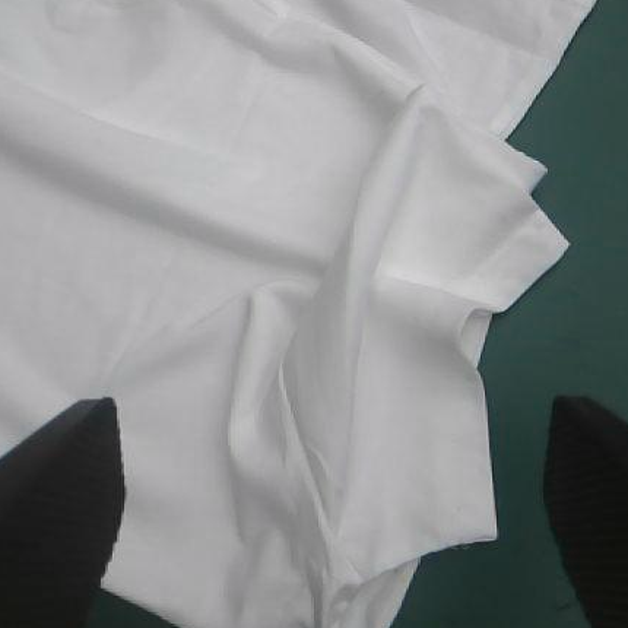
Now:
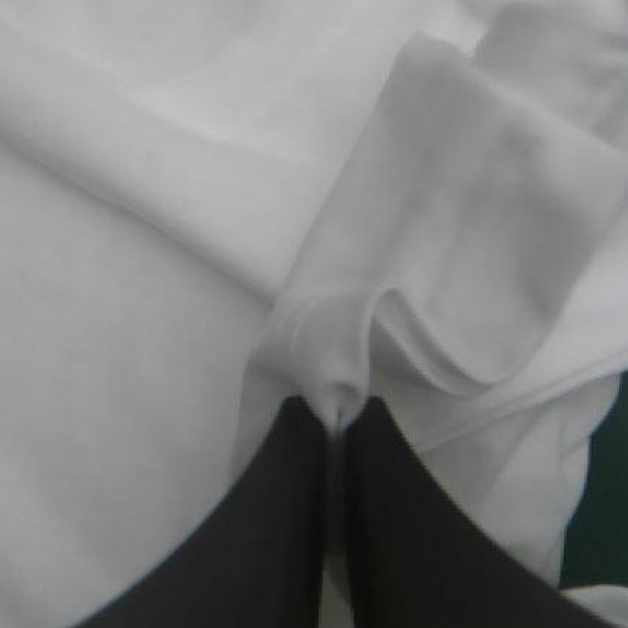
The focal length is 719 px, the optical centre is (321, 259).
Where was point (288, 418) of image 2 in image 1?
on the gripper
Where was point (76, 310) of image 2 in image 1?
[108, 267]
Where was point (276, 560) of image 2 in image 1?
on the gripper
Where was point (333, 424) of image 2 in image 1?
on the gripper
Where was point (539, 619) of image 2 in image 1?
on the gripper
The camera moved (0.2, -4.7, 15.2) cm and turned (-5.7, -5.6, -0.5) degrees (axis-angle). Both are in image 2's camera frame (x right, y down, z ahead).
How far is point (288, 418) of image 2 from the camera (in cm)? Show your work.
Same point in image 1: it moves with the camera, so can't triangulate
Depth: about 10.8 cm
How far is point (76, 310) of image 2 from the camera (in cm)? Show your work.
Same point in image 1: (108, 267)
Lens distortion: small
Without the rotation = (108, 267) rotated by (5.7, 5.6, 0.5) degrees = (182, 194)
Disparity in y = 194 - 310 = -116 px
Pixels from centre = 194 - 259 = -65 px
Depth = (focal length * move down - pixels from centre * move ahead) / disparity = (719 * (-4.7) - (-65) * 15.2) / (-116) = (-3379.3 - (-988)) / (-116) = -2391.3 / (-116) = 20.6 cm
